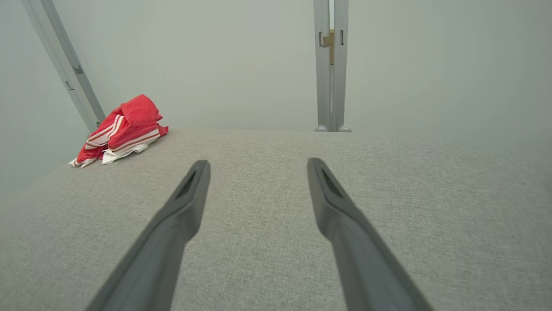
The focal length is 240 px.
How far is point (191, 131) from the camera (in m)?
0.539
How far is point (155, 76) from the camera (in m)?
0.894
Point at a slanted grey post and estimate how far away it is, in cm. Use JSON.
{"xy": [60, 45], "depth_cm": 90.4}
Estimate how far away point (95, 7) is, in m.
0.835
